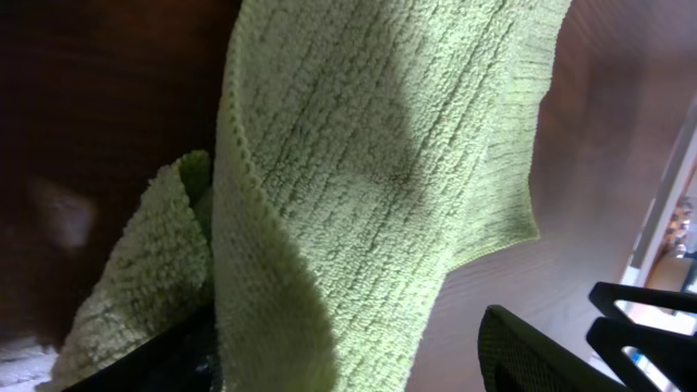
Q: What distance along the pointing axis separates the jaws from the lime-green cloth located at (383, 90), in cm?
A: about 4.6 cm
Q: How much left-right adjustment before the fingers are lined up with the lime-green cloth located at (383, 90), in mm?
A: right: 11 mm
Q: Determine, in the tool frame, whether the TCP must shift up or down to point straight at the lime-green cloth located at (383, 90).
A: up
